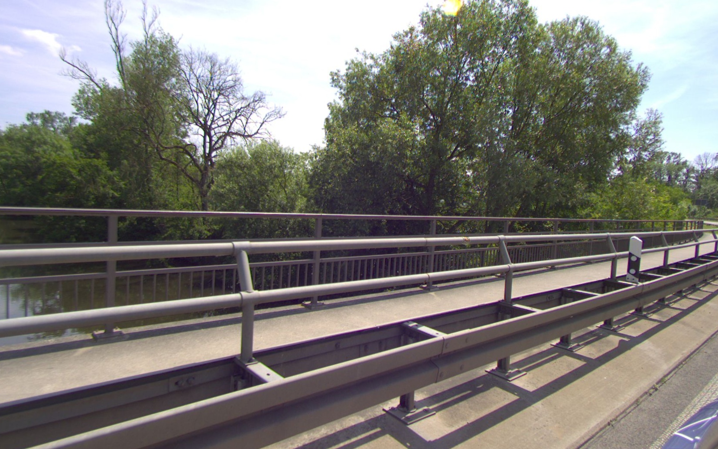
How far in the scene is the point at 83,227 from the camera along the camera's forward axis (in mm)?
56564

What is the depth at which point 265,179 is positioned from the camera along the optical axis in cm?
2691

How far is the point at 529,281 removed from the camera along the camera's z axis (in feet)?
28.5

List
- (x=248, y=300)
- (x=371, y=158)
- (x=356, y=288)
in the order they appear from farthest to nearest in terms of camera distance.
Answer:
(x=248, y=300) > (x=356, y=288) > (x=371, y=158)

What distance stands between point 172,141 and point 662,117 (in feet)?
148

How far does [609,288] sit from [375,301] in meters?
25.2

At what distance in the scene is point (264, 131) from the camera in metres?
47.8

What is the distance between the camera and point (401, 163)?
16848 millimetres

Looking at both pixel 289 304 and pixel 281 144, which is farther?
pixel 289 304

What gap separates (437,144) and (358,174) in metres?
5.22

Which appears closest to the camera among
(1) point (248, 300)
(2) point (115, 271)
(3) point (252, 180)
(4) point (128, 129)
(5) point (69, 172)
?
(2) point (115, 271)

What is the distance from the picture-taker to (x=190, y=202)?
148 ft

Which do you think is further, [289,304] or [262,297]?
[262,297]

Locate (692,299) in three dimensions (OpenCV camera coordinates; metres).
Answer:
(5.91, 1.28, 7.90)

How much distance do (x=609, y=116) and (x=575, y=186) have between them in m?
3.40

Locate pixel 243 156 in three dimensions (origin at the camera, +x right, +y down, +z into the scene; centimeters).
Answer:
(-732, -415, 2695)

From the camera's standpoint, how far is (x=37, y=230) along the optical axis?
55.4m

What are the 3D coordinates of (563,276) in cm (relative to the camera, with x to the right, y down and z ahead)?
(458, 113, 988)

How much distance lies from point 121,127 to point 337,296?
35445 millimetres

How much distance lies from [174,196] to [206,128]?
10.8m

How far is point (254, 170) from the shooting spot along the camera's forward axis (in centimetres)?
2723

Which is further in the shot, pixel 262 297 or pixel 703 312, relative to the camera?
pixel 262 297

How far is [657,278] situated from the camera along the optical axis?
662cm
